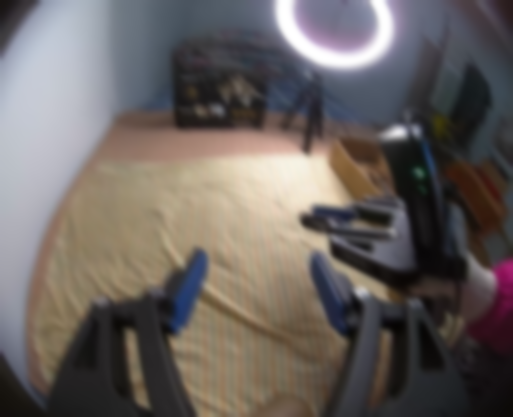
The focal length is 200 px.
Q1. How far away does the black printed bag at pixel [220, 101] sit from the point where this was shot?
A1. Roughly 440 millimetres from the viewpoint.

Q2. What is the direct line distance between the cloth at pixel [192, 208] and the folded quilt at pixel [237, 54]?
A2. approx 1048 millimetres

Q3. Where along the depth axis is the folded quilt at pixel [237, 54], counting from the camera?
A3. About 897 millimetres.

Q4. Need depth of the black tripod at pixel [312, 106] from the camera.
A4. Its depth is about 414 millimetres.

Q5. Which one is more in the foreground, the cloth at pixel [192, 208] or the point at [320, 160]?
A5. The cloth at pixel [192, 208] sits closer.

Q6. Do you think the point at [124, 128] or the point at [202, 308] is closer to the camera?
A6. The point at [202, 308] is closest.

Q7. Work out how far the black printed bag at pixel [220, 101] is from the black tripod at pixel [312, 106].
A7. That's roughly 226 millimetres.

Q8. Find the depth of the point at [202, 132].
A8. It's about 462 millimetres away.

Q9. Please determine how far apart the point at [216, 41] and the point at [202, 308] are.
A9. Estimated: 1187 millimetres.

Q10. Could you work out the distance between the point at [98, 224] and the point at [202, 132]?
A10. Just about 329 millimetres.

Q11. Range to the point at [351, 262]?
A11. 138 millimetres from the camera.

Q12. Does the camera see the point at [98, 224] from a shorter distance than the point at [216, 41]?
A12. Yes

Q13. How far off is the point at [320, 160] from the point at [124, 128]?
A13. Around 536 millimetres, point to point.

